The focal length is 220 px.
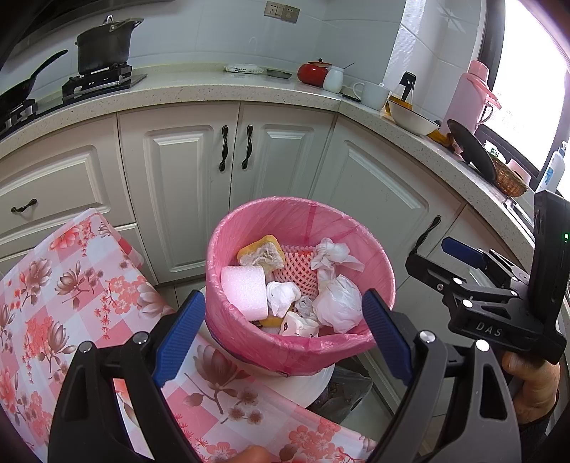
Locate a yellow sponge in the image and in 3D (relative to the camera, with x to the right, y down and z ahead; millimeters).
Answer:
[262, 251], at (-32, 25, 325)

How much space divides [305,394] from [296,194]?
62.8 cm

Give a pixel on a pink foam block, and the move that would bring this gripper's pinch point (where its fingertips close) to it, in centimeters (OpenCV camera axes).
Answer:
(244, 290), offset (-5.4, 4.3, 16.3)

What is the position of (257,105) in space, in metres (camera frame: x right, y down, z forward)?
(-0.066, -0.315, 0.472)

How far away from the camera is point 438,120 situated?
67.4cm

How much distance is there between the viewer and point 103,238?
279mm

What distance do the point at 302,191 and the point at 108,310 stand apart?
68.6cm

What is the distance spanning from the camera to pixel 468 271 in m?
0.335

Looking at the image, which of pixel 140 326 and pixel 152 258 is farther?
pixel 152 258

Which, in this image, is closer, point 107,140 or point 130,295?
point 130,295

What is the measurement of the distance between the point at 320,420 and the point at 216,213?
24.21 inches

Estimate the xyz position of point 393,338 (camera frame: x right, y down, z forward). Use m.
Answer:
(0.043, 0.041, 0.071)

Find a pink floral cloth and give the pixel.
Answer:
(53, 285)

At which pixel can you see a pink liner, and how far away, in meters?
(296, 221), 0.363 meters

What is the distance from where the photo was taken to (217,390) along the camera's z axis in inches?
7.26

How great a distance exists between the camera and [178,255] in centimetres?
71.5

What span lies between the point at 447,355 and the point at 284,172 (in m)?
0.669

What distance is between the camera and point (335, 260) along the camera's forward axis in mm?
330

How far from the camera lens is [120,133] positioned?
1.158ft

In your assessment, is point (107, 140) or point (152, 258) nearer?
point (107, 140)

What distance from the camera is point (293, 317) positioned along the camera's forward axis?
0.956 feet
